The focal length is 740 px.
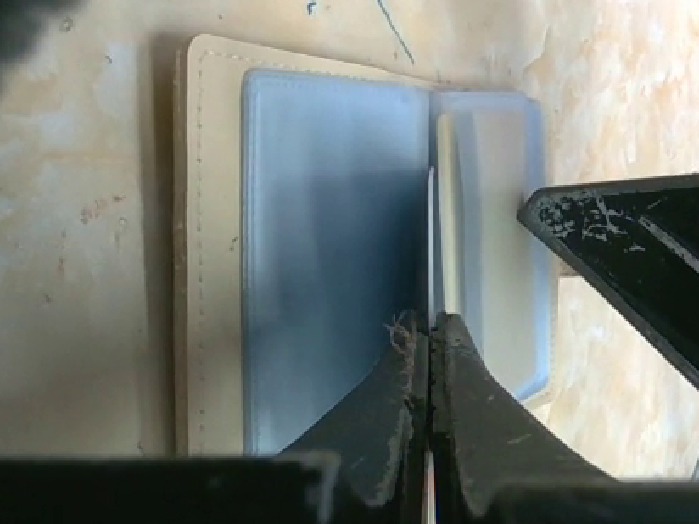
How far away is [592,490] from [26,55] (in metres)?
0.107

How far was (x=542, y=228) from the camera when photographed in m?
0.214

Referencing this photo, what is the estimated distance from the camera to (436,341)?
0.419 feet

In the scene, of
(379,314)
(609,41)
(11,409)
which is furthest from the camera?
(609,41)

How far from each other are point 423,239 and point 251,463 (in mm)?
150

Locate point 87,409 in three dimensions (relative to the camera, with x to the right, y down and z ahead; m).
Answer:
(-0.042, 0.024, 0.125)

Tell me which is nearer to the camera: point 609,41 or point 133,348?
point 133,348

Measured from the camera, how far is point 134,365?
13.1 centimetres

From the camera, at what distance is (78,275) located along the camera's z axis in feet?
0.399

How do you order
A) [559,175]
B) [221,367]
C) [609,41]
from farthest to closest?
[609,41] > [559,175] > [221,367]

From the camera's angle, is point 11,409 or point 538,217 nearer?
point 11,409

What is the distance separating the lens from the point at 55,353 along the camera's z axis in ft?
0.393

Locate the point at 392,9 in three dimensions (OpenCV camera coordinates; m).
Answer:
(0.011, -0.063, 0.179)

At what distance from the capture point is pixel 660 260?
19.5 cm

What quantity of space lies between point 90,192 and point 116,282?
16 mm

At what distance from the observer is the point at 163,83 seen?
0.430 feet

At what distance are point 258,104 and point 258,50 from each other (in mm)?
10

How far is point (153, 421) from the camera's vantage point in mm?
135

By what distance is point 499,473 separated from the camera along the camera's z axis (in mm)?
74

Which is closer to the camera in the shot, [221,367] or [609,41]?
[221,367]

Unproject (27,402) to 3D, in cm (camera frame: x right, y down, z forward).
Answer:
(-4.8, 2.1, 11.7)

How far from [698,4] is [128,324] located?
0.392 meters
